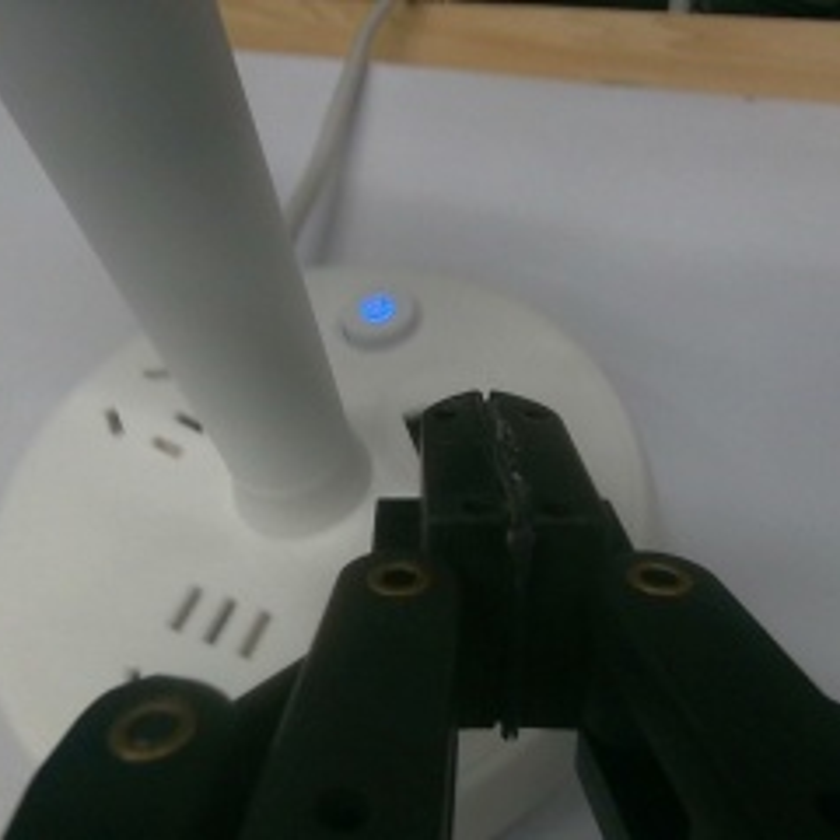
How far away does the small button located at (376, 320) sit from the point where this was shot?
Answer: Looks like 15.3 centimetres.
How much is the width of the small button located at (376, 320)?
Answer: Looks like 1.6 centimetres.
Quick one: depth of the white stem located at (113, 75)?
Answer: Roughly 6.8 centimetres.
